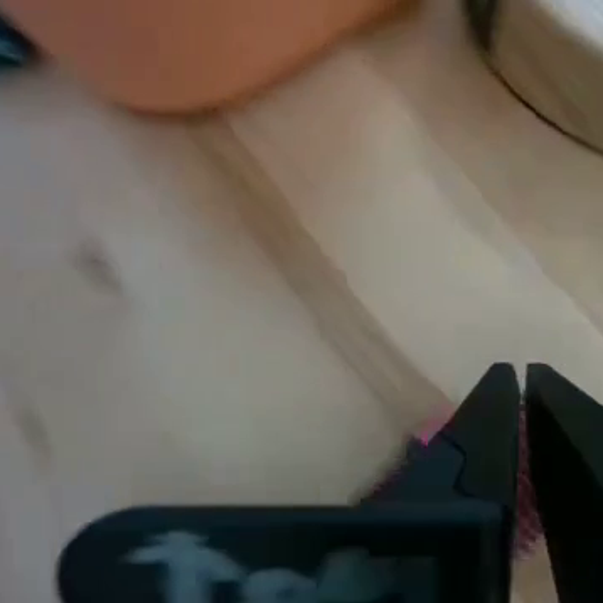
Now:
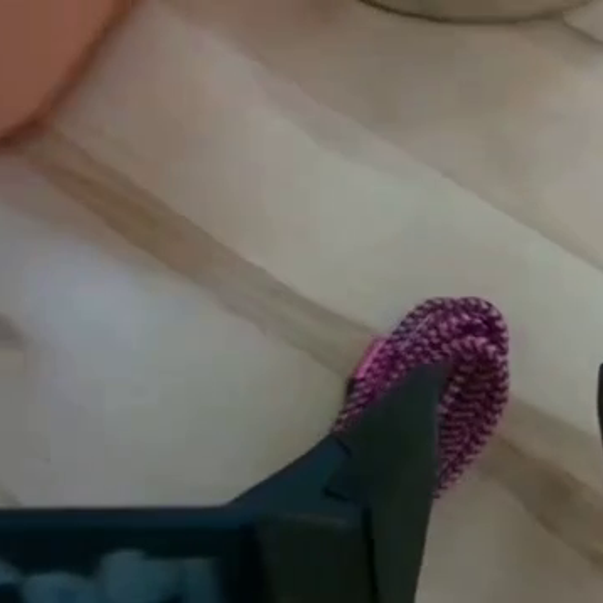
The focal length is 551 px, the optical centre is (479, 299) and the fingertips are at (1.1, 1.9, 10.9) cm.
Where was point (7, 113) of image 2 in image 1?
[202, 98]
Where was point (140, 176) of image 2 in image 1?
[287, 189]
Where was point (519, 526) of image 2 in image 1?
out of view
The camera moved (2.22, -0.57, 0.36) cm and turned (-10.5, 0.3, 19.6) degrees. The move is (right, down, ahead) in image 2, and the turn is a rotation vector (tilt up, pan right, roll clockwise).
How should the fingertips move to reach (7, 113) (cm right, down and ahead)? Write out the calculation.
In image 1: (202, 98)
Lens distortion: small
Without the rotation = (202, 98) rotated by (10.5, -0.3, -19.6) degrees = (105, 93)
Shift in x = 105 − 7 = 98 px
Pixels from centre = 105 − 479 = -374 px
Depth = (focal length × move right − pixels from centre × move ahead) / shift = (551 × 2.22 − (-374) × 0.36) / 98 = (1223.22 − (-134.64)) / 98 = 1357.86 / 98 = 13.9 cm
Right of the camera ≈ -12.1 cm
Down from the camera ≈ -4.7 cm
Offset = (right, down, depth) − fingertips = (-12.1, -4.7, 13.9) − (1.1, 1.9, 10.9) = (-13.2, -6.6, 3.0) cm
Between the fingers? no
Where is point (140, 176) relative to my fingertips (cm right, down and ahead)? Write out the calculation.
In image 1: (287, 189)
Lens distortion: small
Without the rotation = (287, 189) rotated by (10.5, -0.3, -19.6) degrees = (231, 157)
Shift in x = 231 − 140 = 91 px
Pixels from centre = 231 − 479 = -248 px
Depth = (focal length × move right − pixels from centre × move ahead) / shift = (551 × 2.22 − (-248) × 0.36) / 91 = (1223.22 − (-89.28)) / 91 = 1312.5 / 91 = 14.4 cm
Right of the camera ≈ -9.0 cm
Down from the camera ≈ -3.3 cm
Offset = (right, down, depth) − fingertips = (-9.0, -3.3, 14.4) − (1.1, 1.9, 10.9) = (-10.1, -5.2, 3.5) cm
Between the fingers? no
